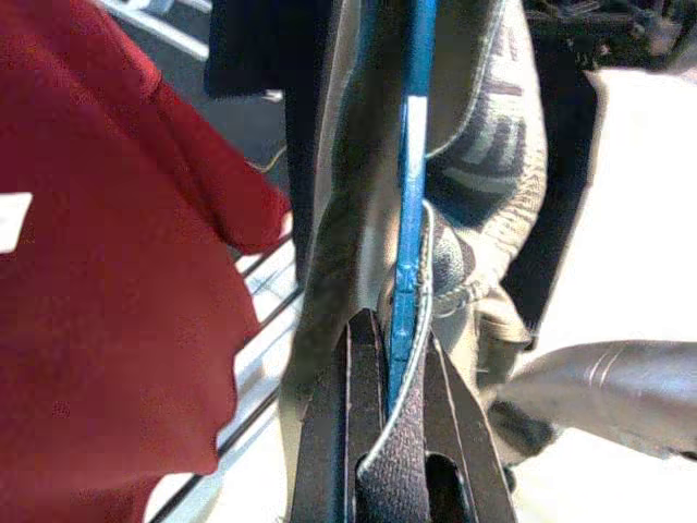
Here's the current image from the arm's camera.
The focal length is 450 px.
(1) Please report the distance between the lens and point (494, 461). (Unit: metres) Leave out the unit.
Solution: 0.068
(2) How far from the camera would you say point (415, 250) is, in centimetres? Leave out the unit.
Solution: 7.8
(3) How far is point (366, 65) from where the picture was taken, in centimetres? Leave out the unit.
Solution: 10.5
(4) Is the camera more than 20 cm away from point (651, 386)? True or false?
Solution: True
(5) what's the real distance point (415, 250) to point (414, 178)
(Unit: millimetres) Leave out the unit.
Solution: 13
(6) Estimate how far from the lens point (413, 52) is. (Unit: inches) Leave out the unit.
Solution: 3.3
